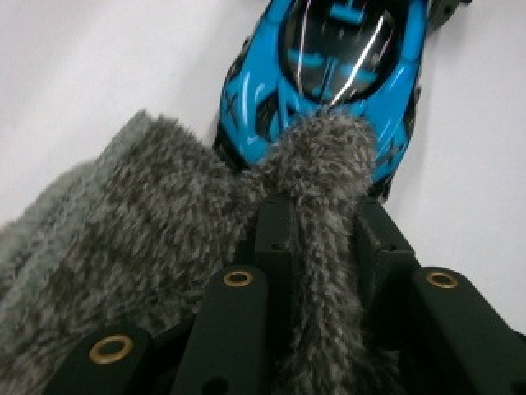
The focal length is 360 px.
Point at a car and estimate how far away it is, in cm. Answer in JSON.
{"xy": [331, 55], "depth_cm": 12.8}
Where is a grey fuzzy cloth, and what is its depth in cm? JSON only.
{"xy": [107, 257], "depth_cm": 8.6}
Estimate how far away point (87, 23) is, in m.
0.161
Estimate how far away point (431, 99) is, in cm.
15.8
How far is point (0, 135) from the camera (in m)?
0.136
